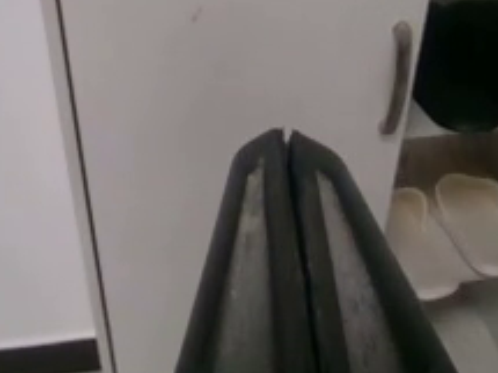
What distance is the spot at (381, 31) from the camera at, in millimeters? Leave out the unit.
471
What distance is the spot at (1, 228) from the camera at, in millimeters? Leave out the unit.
859
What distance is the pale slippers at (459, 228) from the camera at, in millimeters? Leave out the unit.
804
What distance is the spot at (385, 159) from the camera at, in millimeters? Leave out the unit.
542
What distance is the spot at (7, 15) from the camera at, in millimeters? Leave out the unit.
696
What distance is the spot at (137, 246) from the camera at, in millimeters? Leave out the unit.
541
